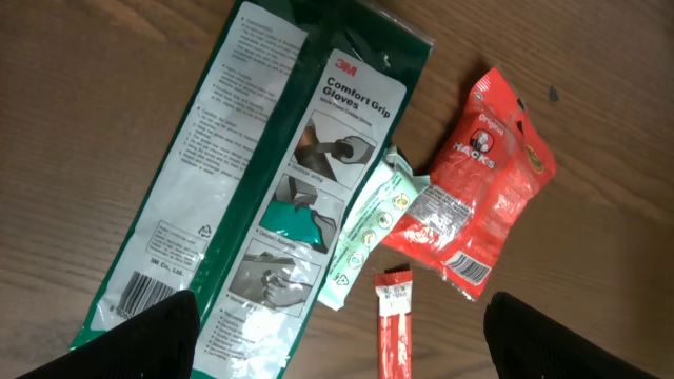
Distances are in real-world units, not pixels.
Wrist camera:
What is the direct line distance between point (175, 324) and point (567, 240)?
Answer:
Around 14.9 inches
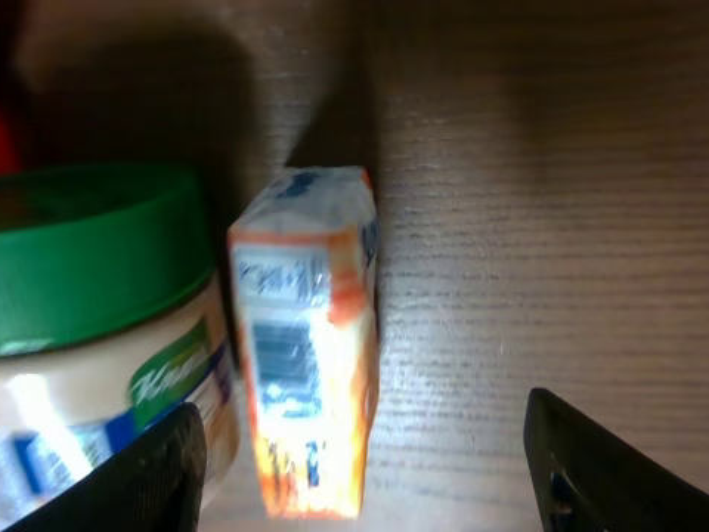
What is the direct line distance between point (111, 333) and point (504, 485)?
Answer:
Around 5.7 inches
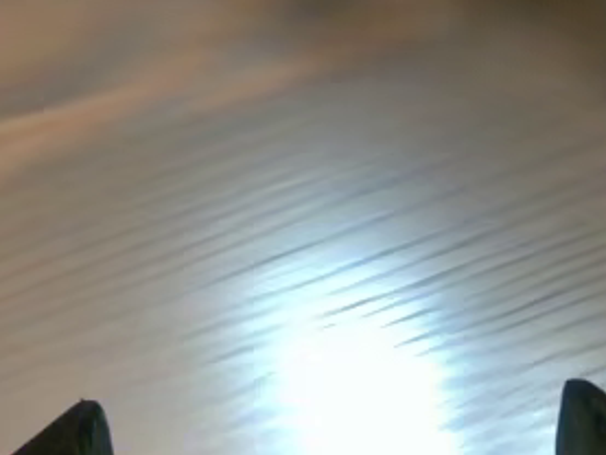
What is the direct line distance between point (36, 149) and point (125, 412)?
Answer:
Around 2.9 inches
